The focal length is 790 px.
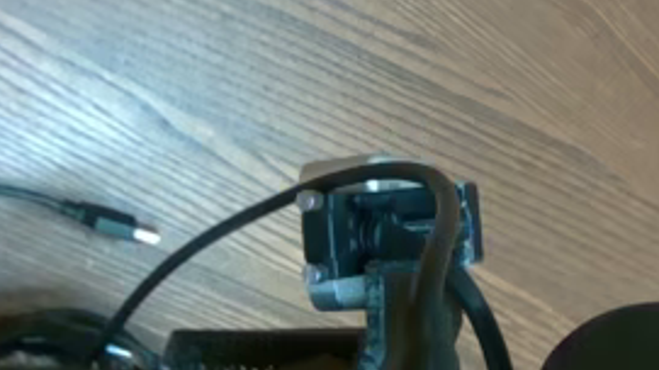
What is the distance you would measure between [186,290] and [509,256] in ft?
0.767

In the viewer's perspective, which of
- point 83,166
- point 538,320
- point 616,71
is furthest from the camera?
point 616,71

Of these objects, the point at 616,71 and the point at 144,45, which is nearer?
the point at 144,45

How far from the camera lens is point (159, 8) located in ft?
1.448

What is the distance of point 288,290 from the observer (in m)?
0.472

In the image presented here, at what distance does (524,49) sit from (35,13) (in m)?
0.319

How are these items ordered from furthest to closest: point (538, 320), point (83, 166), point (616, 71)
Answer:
point (616, 71) → point (538, 320) → point (83, 166)

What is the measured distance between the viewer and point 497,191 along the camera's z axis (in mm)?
549

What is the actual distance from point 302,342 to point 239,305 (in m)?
0.188

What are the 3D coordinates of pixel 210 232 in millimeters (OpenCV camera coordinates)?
(-63, 27, 446)

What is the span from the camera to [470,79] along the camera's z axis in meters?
0.539

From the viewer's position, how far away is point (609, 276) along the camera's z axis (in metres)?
0.603

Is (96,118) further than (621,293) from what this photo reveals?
No

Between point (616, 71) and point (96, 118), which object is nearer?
point (96, 118)

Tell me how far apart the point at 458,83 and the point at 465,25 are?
40 millimetres

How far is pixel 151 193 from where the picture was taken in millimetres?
438

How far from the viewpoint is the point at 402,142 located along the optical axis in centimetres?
51.2

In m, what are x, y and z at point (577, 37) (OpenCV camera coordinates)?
(0.189, -0.111, 0.588)

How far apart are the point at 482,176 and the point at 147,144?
0.228 m

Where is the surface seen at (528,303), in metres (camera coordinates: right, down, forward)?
(0.147, 0.087, 0.563)

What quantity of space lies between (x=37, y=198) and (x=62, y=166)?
20mm

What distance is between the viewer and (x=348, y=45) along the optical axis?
0.495 meters

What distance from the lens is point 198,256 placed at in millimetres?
448
